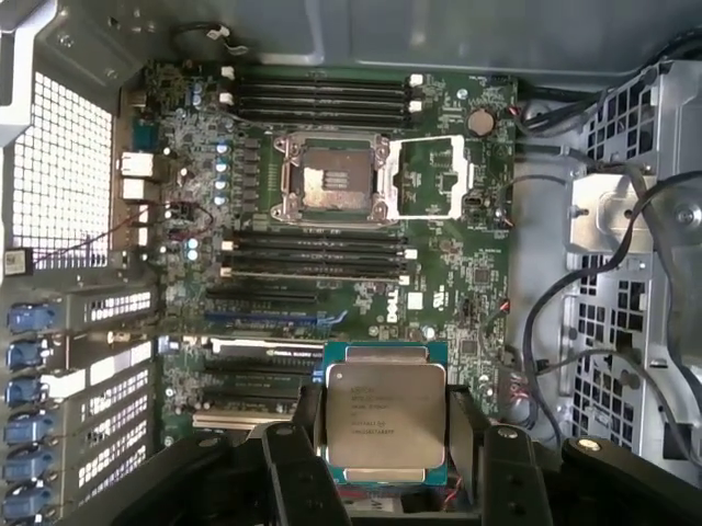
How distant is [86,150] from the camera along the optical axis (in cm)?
28.7

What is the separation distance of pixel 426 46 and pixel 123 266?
28.0 cm

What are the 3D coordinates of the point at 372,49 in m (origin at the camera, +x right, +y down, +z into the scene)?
(0.015, -0.164, 0.324)

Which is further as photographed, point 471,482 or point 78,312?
point 78,312

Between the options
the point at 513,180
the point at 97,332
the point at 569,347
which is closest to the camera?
the point at 97,332

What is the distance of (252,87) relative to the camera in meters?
0.347

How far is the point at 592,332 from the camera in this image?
0.339m

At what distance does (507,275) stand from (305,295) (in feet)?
0.542

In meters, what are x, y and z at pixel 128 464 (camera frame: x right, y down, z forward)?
(-0.167, 0.147, 0.321)

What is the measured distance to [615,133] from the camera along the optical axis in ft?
1.049

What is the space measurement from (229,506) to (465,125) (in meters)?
0.327

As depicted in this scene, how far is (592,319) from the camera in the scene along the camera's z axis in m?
0.341

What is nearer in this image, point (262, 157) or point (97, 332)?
point (97, 332)

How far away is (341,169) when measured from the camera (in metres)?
0.349

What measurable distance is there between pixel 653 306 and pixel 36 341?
1.219ft

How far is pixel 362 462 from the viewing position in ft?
0.511

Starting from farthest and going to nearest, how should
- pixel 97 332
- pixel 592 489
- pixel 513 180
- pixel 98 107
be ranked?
1. pixel 513 180
2. pixel 98 107
3. pixel 97 332
4. pixel 592 489

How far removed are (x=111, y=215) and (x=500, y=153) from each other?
305 mm

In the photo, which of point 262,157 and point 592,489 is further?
point 262,157

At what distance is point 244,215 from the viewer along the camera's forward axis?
352 millimetres

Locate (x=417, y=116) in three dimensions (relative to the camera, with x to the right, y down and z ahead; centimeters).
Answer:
(5.1, -12.0, 34.2)

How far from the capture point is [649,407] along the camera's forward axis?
27.7 centimetres

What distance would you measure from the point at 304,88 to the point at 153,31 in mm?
114
